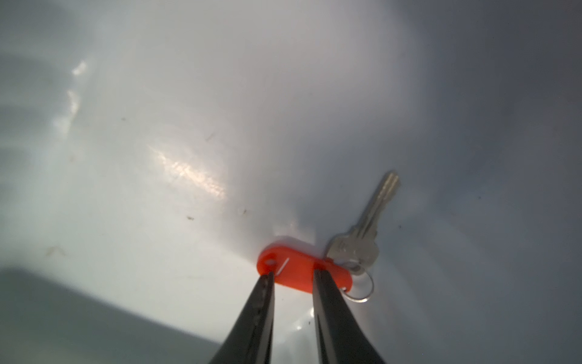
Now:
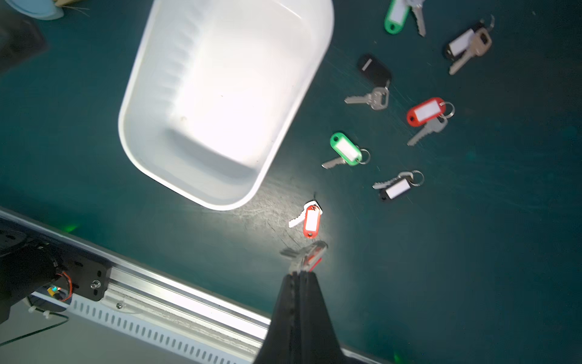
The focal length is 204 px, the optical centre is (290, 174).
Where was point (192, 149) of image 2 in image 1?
[87, 322]
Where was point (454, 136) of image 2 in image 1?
out of view
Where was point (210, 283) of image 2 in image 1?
out of view
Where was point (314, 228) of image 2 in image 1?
out of view
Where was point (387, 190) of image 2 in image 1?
out of view
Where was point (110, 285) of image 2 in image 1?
out of view
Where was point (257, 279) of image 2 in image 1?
out of view
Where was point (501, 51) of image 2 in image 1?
out of view
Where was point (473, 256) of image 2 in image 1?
out of view
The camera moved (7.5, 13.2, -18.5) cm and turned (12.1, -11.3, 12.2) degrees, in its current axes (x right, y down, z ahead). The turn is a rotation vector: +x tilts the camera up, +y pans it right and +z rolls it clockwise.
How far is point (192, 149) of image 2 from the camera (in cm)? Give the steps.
Same point in image 1: (87, 322)
Lens distortion: small, but non-square pixels can throw off triangulation
Depth by eye ≈ 27.6 cm
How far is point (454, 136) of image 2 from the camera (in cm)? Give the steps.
Same point in image 1: out of view, so can't triangulate
Depth by eye ≈ 26.7 cm
